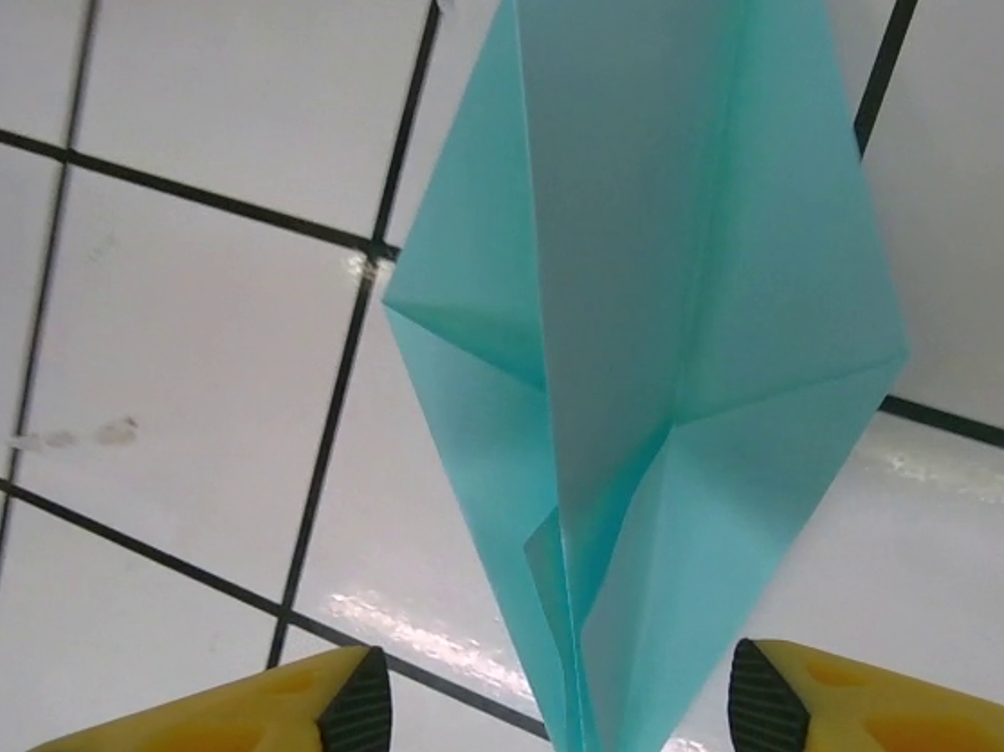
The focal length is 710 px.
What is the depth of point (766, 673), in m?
0.08
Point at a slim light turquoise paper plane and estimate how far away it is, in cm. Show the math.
Position in the image: (642, 305)
Edge pixels: (434, 436), (899, 326)
Apparent span = √((899 − 434)² + (436 − 326)²) = 478 px
Actual span ≈ 9.9 cm
Depth = focal length × actual span / apparent span = 710 × 9.9 / 478 = 14.7 cm
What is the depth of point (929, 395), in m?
0.14
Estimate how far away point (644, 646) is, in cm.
15.4
